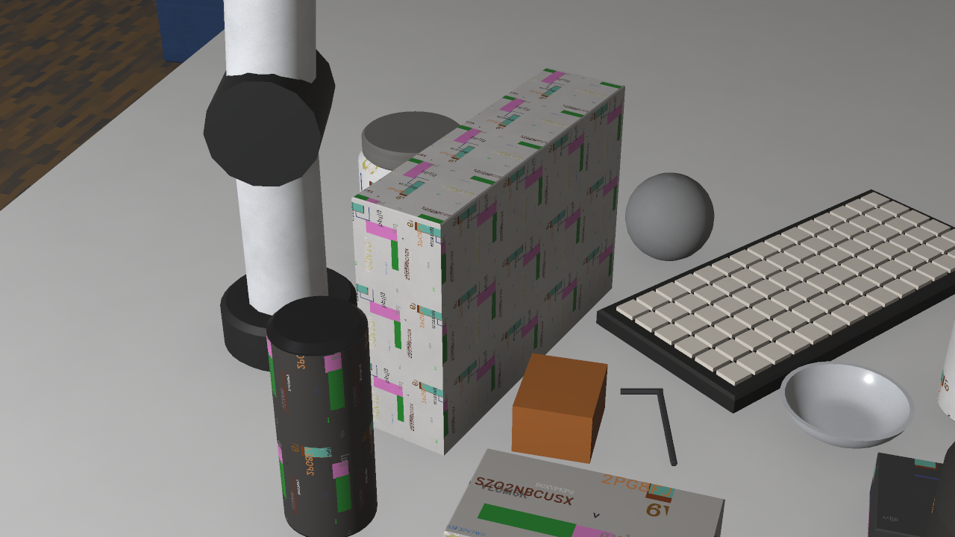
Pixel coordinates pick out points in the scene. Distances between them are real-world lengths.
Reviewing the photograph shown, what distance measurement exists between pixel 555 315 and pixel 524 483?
9.44 inches

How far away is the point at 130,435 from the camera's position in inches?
31.44

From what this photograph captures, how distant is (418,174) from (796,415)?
27.3cm

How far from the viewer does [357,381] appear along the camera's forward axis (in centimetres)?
67.0

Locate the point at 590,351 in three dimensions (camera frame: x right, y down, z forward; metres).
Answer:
(0.077, 0.057, 0.877)

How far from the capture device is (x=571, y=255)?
0.86 meters

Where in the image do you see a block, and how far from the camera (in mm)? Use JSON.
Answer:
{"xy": [559, 408], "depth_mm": 766}

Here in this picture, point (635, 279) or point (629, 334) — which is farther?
point (635, 279)

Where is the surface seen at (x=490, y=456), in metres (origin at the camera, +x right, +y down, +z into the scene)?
(0.007, 0.097, 0.662)

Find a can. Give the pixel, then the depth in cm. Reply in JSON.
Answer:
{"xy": [323, 415], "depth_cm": 66.9}

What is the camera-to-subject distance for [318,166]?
0.82 m

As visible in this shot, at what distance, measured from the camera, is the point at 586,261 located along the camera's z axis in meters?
0.89

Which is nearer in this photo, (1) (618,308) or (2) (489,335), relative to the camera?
(2) (489,335)

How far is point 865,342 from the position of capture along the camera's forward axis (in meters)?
0.89

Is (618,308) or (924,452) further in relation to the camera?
(618,308)

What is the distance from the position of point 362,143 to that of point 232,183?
236 millimetres

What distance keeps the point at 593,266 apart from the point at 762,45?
55.8 centimetres

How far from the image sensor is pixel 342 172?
110.6cm

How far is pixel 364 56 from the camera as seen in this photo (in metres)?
1.33
